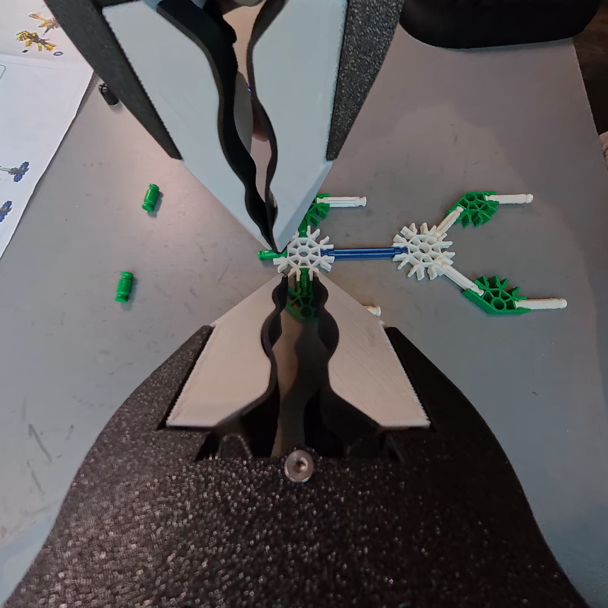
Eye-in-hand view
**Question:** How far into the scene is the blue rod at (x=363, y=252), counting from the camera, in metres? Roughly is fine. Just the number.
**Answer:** 0.16

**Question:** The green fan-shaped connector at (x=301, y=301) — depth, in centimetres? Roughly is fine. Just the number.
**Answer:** 15

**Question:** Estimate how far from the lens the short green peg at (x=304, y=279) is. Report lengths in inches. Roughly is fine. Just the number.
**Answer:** 6

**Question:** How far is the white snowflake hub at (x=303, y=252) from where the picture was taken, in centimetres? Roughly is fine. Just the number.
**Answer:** 16

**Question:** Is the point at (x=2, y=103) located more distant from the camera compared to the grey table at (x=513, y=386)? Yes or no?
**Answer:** Yes.

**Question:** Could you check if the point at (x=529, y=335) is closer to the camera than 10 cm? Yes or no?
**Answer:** No.

